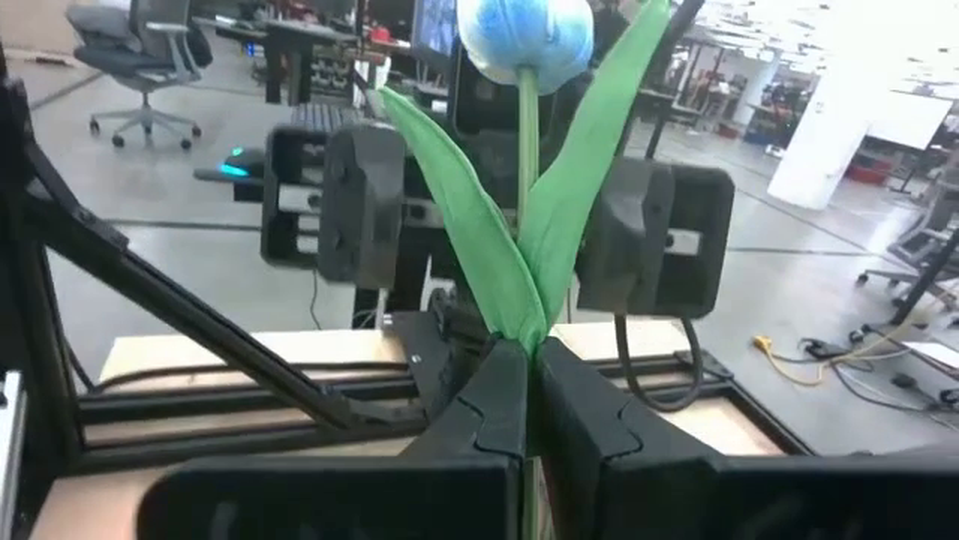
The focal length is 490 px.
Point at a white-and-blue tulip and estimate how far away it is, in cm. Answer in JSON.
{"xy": [520, 35], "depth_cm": 11.9}
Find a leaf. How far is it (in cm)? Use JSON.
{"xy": [484, 246], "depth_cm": 11.0}
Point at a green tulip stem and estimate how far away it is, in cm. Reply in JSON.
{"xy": [528, 74], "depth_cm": 12.6}
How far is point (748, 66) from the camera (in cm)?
490.0
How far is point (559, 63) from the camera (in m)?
0.127
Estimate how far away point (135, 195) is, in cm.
262.7
